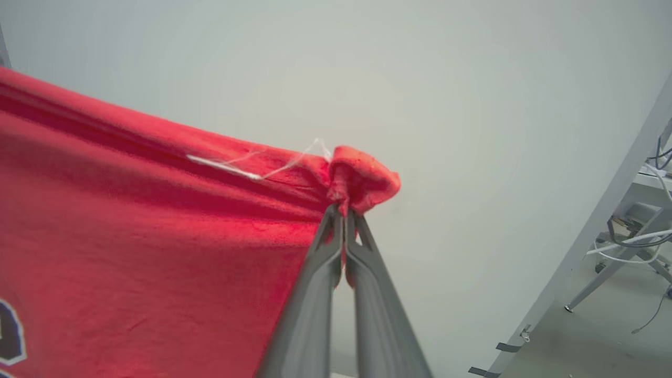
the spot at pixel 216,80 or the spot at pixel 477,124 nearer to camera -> spot at pixel 477,124
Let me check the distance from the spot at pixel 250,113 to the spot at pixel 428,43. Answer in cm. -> 30.0
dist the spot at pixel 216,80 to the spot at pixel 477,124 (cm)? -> 42.7
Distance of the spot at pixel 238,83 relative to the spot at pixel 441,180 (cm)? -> 37.3
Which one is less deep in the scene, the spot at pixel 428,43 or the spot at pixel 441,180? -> spot at pixel 428,43
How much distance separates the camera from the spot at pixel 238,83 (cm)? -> 43.2
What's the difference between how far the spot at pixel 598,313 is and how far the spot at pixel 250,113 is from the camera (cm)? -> 78.2
